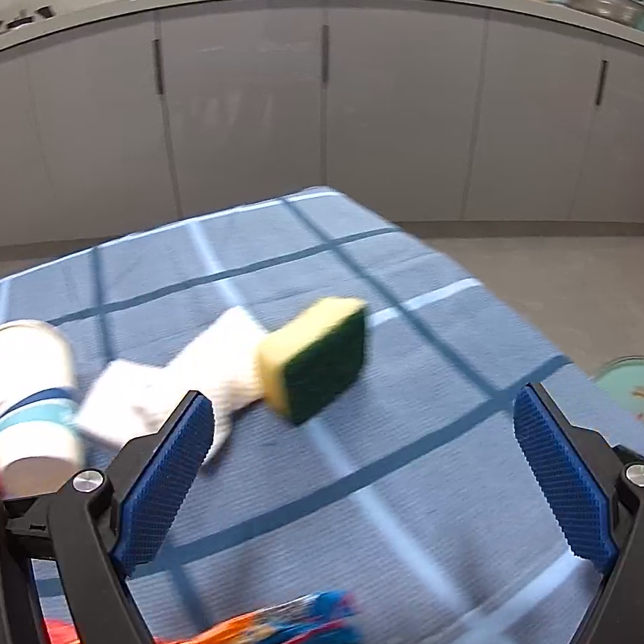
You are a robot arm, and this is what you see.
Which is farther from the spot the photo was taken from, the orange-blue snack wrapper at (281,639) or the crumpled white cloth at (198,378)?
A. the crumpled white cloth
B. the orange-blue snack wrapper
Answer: A
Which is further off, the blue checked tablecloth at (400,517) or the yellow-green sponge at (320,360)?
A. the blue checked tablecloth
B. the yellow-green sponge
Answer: B
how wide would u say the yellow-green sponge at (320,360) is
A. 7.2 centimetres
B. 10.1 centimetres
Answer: A
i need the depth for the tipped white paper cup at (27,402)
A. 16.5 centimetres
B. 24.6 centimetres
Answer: A
